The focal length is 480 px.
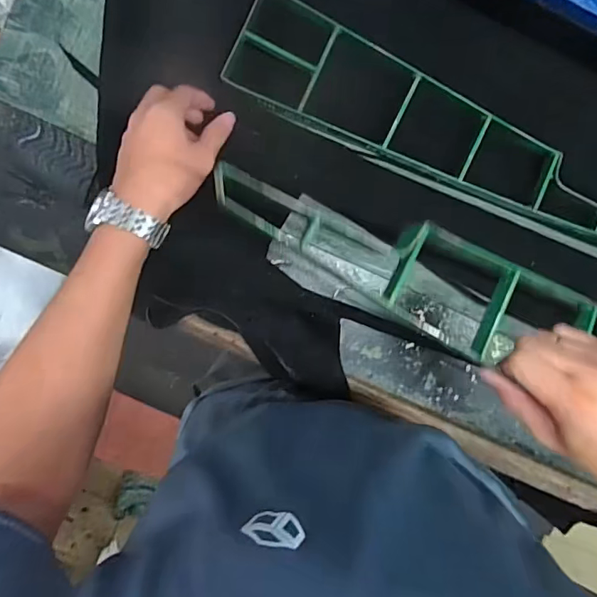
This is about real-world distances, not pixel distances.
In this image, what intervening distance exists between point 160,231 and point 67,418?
0.508ft

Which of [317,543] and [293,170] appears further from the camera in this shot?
[293,170]

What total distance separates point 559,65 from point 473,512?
1.517ft

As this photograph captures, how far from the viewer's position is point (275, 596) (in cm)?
21.4

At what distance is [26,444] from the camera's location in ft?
1.164

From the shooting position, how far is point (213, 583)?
21.9 centimetres

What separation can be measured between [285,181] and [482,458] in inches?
14.49

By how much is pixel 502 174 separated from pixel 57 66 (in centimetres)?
46.8

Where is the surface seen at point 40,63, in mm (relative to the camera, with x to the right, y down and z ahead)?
(-259, -238, 459)

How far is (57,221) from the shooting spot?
0.506m

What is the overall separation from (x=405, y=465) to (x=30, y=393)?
0.879 ft

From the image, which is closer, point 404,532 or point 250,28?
point 404,532

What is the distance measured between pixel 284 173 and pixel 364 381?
244mm

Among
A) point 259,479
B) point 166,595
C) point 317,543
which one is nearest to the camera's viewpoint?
point 166,595

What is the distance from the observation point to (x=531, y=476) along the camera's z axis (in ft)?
1.873

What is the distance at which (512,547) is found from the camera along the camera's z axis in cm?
27.8

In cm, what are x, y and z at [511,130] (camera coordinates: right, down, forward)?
(22.1, -17.4, 46.9)

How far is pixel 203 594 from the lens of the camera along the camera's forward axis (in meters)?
0.215

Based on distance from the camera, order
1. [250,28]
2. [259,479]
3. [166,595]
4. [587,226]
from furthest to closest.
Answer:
[587,226] > [250,28] > [259,479] > [166,595]

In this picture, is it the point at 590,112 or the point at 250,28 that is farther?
the point at 590,112

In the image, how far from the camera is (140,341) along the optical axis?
53.22 inches

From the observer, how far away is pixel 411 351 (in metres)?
0.555

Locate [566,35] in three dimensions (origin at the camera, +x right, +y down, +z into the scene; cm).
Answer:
(28.7, -28.2, 47.1)
